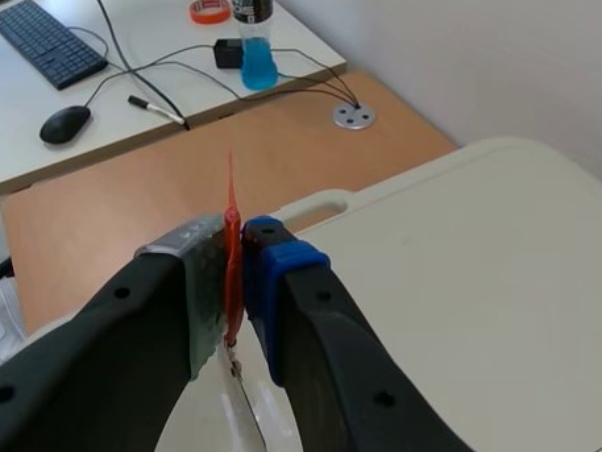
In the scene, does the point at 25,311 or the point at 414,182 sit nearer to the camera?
the point at 414,182

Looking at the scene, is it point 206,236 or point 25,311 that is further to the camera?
point 25,311

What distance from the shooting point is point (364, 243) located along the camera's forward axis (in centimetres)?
45.2

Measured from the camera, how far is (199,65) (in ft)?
3.47

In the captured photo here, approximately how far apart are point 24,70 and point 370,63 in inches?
28.81

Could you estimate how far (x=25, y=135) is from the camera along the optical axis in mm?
925

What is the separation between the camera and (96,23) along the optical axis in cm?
120.0

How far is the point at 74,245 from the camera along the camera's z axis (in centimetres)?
75.6

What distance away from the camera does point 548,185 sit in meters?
0.49

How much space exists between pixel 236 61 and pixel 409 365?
31.74 inches

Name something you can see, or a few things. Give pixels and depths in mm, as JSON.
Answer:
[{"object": "keyboard", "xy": [45, 40], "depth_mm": 1133}, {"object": "bottle", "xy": [252, 21], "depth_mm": 897}, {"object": "mouse", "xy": [65, 125], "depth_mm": 903}, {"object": "white desk", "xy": [142, 36], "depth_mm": 1151}]

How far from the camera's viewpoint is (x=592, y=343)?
0.38 m

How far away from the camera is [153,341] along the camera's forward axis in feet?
0.29

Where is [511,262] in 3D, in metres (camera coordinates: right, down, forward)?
(0.176, 0.031, 0.433)

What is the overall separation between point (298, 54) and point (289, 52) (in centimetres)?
2.3

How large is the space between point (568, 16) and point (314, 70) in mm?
521

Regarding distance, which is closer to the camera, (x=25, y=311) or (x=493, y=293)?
(x=493, y=293)

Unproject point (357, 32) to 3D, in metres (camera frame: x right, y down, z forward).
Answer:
(0.110, -0.379, 1.008)
